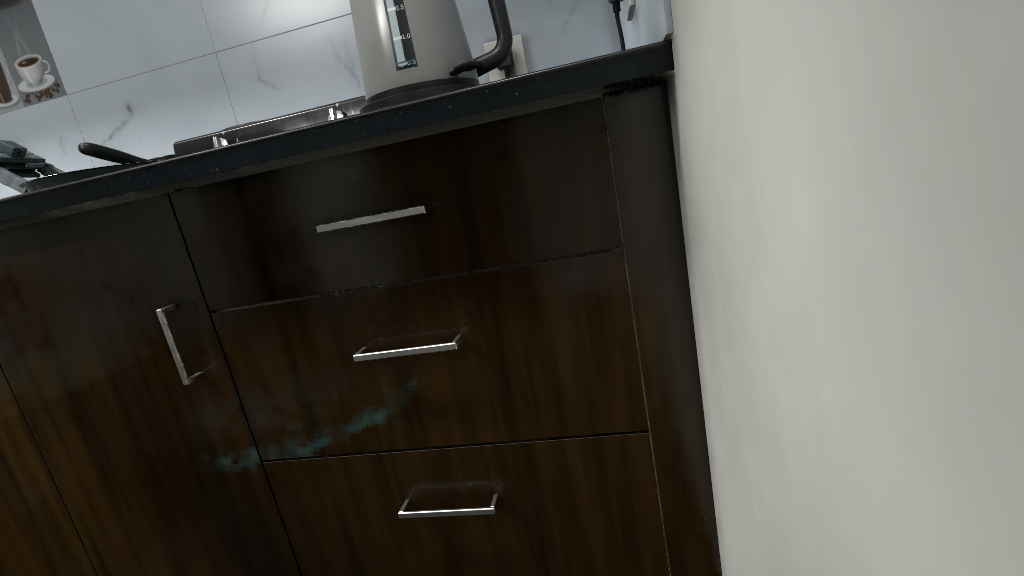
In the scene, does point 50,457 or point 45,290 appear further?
point 50,457

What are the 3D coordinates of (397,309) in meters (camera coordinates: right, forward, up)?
(-0.156, 0.682, -0.029)

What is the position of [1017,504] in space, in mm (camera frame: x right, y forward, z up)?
(113, 112, -49)

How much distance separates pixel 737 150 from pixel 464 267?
1.322 feet

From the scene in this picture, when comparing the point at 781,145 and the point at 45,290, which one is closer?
the point at 781,145

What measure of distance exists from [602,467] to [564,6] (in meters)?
0.889

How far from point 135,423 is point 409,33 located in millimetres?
751

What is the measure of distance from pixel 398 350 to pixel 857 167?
57.7 centimetres

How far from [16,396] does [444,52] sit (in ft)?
3.016

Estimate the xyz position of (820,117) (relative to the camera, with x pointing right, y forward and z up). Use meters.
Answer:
(0.113, 0.183, 0.062)

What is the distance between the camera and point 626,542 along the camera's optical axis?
2.353 ft

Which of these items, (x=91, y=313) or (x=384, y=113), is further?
(x=91, y=313)

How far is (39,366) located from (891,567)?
111.3 centimetres

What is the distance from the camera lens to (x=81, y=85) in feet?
4.132

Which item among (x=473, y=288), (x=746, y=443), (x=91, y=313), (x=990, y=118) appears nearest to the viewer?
(x=990, y=118)

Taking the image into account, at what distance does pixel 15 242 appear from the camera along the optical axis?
0.762 m

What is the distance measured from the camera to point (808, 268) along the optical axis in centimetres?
21.6

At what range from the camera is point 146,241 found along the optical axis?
0.722 m

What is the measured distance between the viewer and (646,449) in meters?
0.673

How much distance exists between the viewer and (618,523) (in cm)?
71.1

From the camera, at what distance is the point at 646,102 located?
56.1 centimetres

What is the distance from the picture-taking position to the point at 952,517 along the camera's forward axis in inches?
5.42

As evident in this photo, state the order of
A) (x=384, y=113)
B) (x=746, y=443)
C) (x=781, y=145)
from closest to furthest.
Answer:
(x=781, y=145) → (x=746, y=443) → (x=384, y=113)
